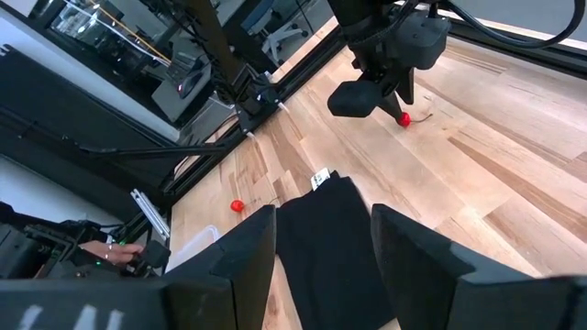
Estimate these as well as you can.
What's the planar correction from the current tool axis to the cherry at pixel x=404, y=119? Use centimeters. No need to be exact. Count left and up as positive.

[-15, -4]

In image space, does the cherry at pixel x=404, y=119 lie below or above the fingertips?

above

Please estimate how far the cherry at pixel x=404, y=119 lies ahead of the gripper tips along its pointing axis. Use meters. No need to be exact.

0.35

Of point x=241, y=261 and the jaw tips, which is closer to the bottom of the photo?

point x=241, y=261

